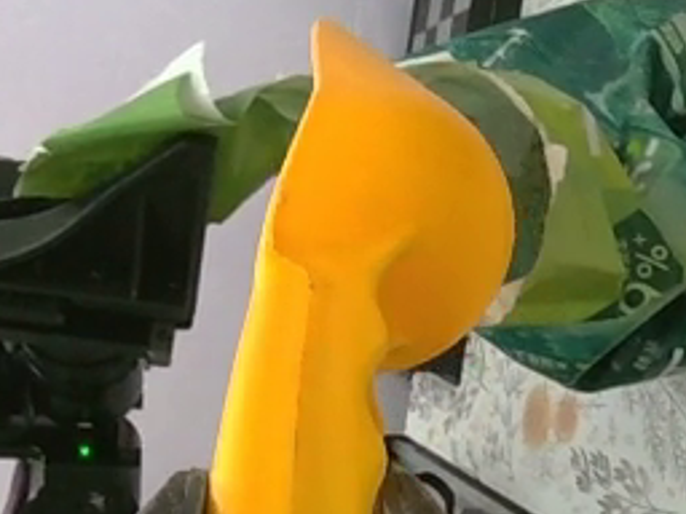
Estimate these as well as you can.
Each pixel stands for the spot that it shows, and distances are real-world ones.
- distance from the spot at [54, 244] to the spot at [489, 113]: 18.5 centimetres
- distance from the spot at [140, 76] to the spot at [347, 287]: 73.1 centimetres
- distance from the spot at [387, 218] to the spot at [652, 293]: 14.1 centimetres
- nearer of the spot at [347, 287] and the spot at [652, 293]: The spot at [347, 287]
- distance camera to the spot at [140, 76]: 86.9 centimetres
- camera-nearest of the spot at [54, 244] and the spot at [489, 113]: The spot at [489, 113]
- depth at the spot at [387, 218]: 19.0 centimetres
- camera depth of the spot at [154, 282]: 41.1 centimetres
